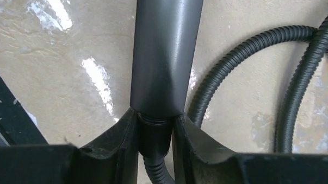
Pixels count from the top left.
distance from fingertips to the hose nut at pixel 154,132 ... 24 mm
